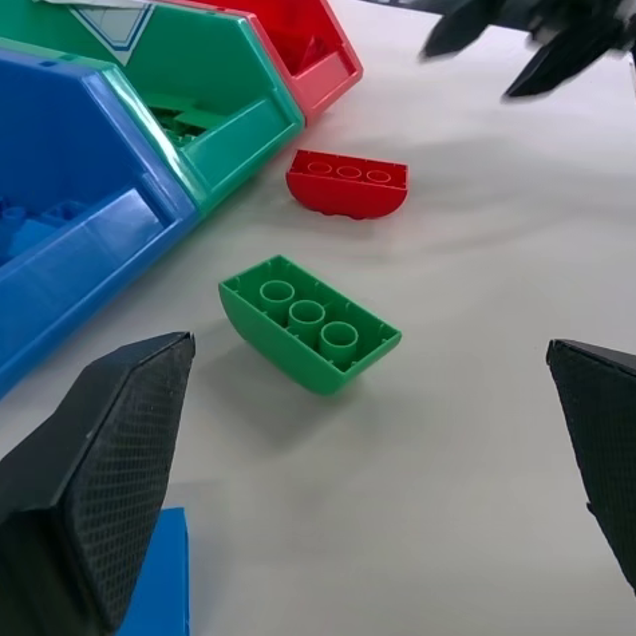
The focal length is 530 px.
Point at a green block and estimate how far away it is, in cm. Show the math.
Pixel: (322, 338)
Endpoints: (275, 365), (327, 285)
Size in the image = √((327 - 275)² + (365 - 285)²) = 95 px
Actual size ≈ 3.5 cm
Depth = focal length × actual size / size in the image = 530 × 3.5 / 95 = 19.5 cm
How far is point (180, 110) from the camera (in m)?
0.311
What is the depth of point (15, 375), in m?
0.150
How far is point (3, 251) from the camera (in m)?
0.206
